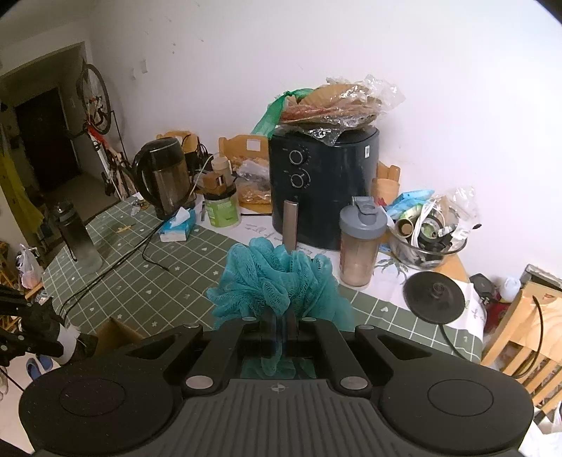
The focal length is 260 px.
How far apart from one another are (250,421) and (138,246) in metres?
0.769

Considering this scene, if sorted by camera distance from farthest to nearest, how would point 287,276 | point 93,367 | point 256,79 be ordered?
point 256,79 → point 287,276 → point 93,367

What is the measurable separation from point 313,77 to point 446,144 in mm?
461

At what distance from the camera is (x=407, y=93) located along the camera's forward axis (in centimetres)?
58.4

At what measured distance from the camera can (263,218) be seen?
76.3 centimetres

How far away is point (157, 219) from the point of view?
32.41 inches

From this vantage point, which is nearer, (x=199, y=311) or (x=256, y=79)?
(x=199, y=311)

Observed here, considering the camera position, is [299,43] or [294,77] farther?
[294,77]

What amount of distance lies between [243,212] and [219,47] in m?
0.744

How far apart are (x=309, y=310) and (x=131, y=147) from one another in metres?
2.206

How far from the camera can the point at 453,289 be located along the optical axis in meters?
0.470

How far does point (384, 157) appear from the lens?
29.06 inches

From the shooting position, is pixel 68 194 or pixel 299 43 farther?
pixel 68 194

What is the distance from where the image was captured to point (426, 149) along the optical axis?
637mm

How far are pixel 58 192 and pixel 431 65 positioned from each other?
460.8 cm

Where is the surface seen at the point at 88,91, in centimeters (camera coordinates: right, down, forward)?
(-185.6, -148.5, 175.4)

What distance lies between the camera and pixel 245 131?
1.033 m

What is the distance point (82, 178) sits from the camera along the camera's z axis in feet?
10.490

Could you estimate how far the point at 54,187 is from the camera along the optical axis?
3.047 metres

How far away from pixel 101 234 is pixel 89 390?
3.071ft

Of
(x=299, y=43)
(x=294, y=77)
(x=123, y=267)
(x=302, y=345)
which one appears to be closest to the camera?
(x=302, y=345)

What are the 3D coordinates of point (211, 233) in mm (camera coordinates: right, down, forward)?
(-187, -28, 724)

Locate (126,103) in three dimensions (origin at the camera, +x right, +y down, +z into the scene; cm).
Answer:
(-116.3, -106.6, 156.7)
